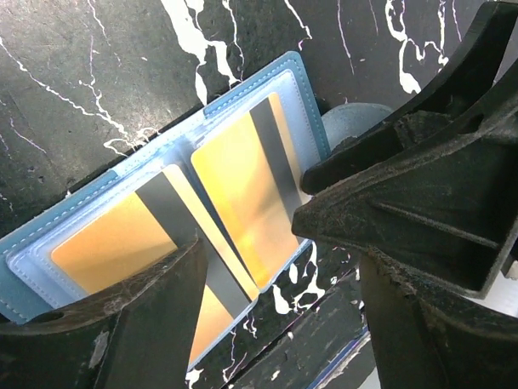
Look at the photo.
Where's the tan-orange credit card located at (x=246, y=168) relative to the claw, left or right?

left

how far till the fingertips are even with the tan-orange credit card located at (x=246, y=168)

39 millimetres

